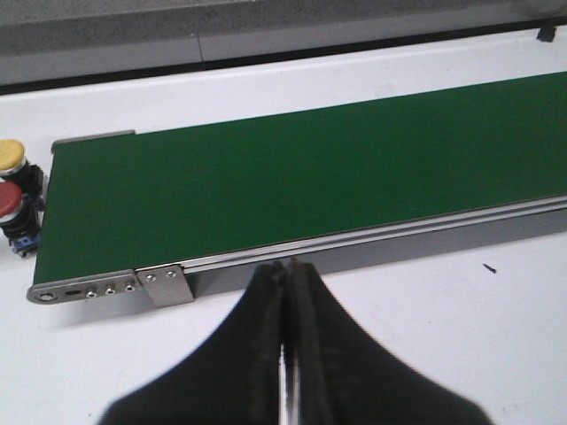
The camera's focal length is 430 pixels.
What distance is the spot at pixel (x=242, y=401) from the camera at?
2.4 inches

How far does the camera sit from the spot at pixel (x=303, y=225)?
13.9 inches

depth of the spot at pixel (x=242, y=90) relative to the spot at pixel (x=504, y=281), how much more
6.4 inches

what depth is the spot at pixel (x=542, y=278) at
15.7 inches

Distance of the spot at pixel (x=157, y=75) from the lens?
23.3 inches

